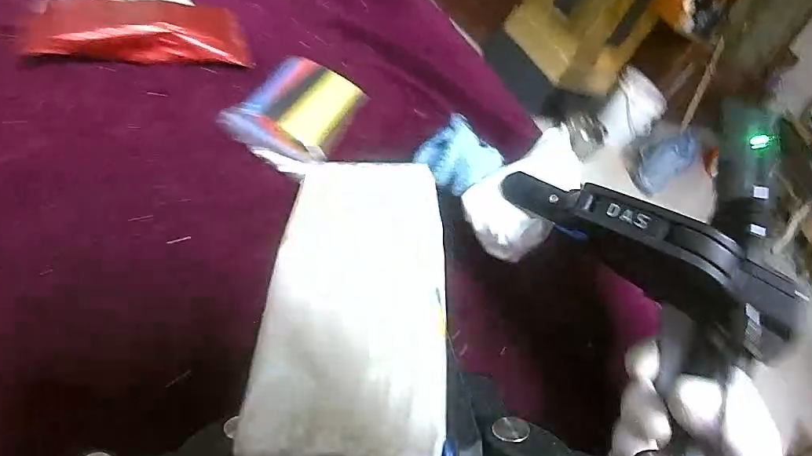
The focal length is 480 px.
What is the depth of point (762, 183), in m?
0.175
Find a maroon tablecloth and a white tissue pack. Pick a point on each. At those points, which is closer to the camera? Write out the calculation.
Maroon tablecloth: pixel (64, 218), depth: about 21.9 cm
White tissue pack: pixel (356, 311), depth: about 7.4 cm
Compare the depths: 7.4 < 21.9
Closer to the camera: white tissue pack
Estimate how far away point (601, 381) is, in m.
0.285
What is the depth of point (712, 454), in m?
0.164
